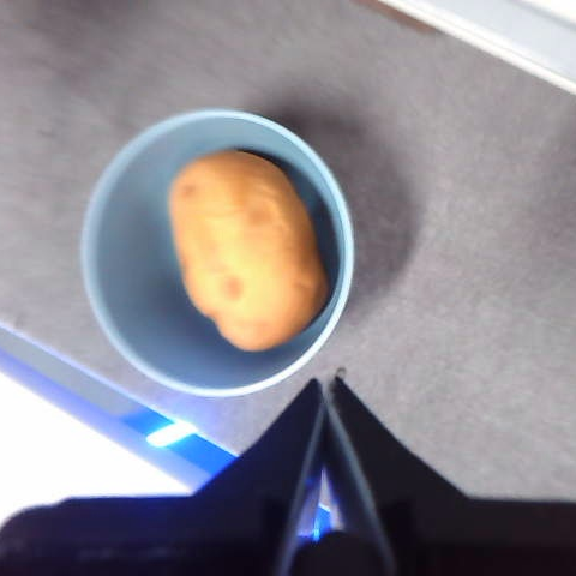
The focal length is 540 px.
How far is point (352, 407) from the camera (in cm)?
11.3
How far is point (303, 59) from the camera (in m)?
0.280
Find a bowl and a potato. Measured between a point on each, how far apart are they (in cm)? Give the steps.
Bowl: at (145, 312), depth ≈ 26.2 cm
Potato: at (244, 234), depth ≈ 23.1 cm
Gap in the image plane ≈ 6.3 cm
Depth gap = 26.2 - 23.1 = 3.1 cm
Total distance = sqrt(gap in the image plane^2 + depth gap^2) = sqrt(6.3^2 + 3.1^2) = 7.0 cm
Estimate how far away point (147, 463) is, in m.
0.311
